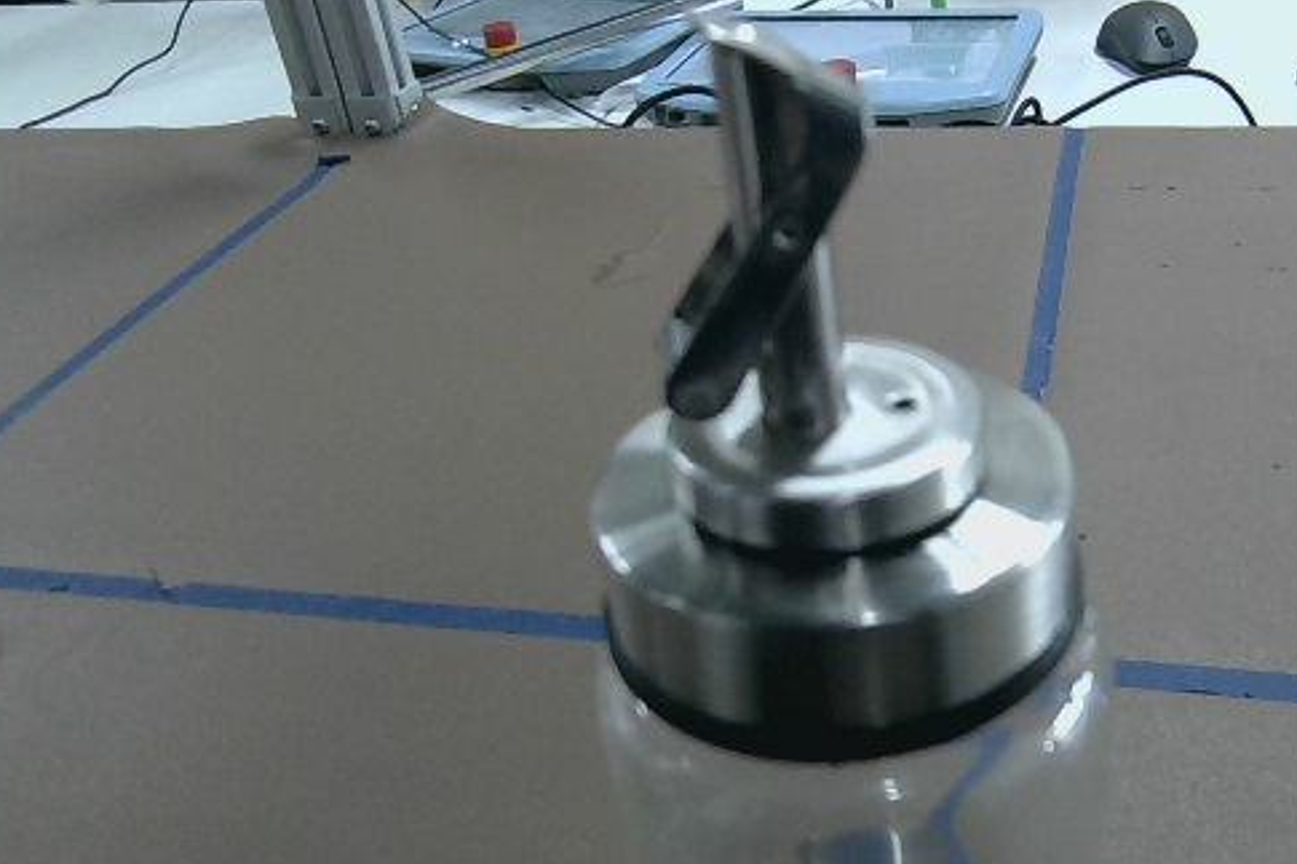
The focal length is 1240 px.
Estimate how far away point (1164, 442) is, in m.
0.417
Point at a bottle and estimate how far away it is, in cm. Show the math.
Position in the image: (854, 696)
Endpoints: (607, 594), (1080, 579)
Apparent span = √((1080 - 607)² + (594 - 579)²) = 473 px
Physical span ≈ 4.8 cm
Depth = focal length × physical span / apparent span = 1240 × 4.8 / 473 = 12.6 cm
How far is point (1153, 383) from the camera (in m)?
0.446
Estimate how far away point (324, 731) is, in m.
0.335
